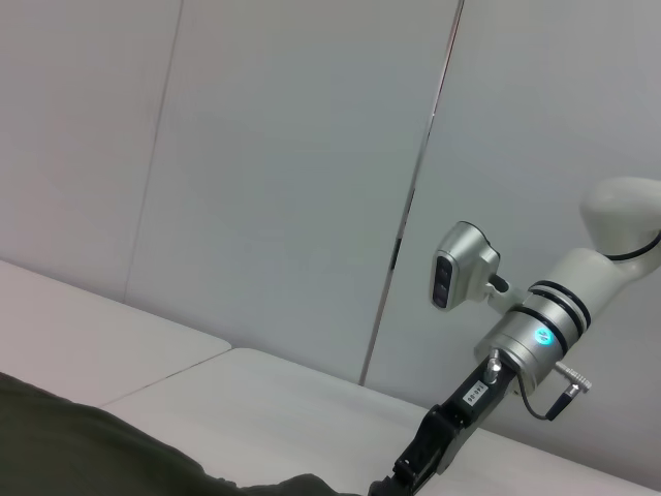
**In three-dimensional space, how far apart are the point at <80, 319> and the point at <190, 468>?**
0.39 m

**If you measured straight from the point at <30, 353> to the point at <90, 407> with a ruler, what would you get?**
0.15 m

**What's the distance from my viewpoint to the point at <331, 90>?**
0.81 m

**Tell me how far into the scene the point at <514, 251> sits, measured from the camera.**
0.76 m

